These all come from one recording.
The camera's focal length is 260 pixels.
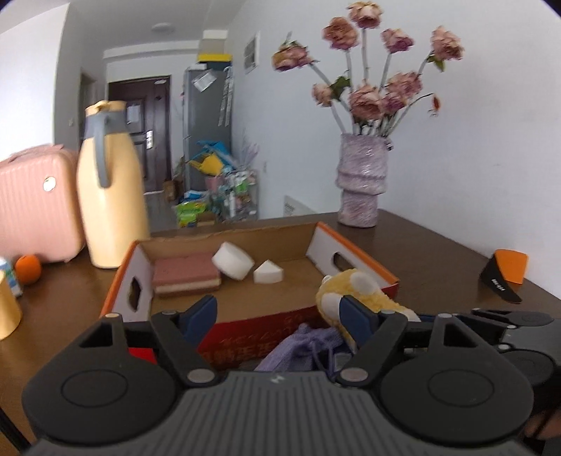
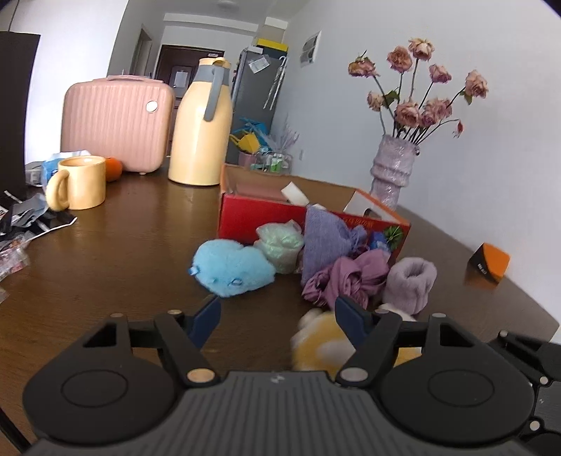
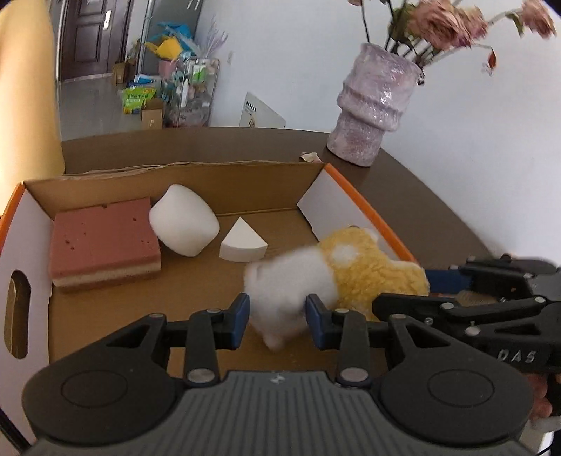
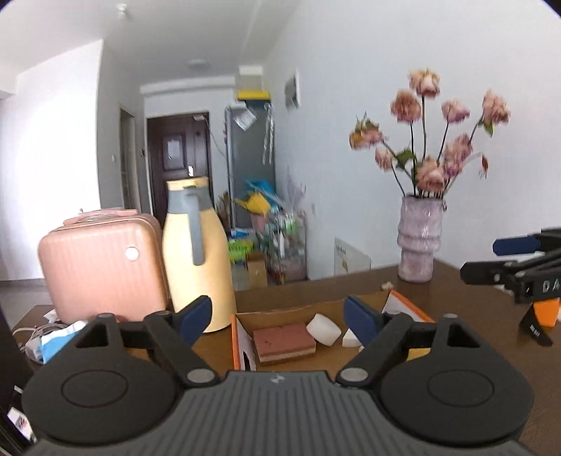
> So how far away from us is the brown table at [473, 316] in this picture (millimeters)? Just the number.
470
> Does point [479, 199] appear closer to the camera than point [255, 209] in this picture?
yep
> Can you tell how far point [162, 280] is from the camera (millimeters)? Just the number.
516
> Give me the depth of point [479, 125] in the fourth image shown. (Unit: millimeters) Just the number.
467
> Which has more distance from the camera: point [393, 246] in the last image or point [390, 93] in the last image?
point [393, 246] in the last image
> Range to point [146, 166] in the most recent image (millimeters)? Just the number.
4201
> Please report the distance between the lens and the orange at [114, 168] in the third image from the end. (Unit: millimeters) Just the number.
494
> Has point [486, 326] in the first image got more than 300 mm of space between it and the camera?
nope
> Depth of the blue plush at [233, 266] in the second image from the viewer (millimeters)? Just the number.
259
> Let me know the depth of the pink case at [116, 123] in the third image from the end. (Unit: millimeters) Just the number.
500
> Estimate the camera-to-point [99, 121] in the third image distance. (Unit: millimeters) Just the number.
1896
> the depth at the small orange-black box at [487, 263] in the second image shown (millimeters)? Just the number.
511
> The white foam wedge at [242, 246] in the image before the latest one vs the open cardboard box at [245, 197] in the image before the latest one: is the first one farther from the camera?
nope
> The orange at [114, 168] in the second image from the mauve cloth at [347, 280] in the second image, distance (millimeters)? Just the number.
537
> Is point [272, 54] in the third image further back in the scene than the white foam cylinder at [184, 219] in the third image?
yep
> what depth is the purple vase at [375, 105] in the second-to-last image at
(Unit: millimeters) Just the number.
409
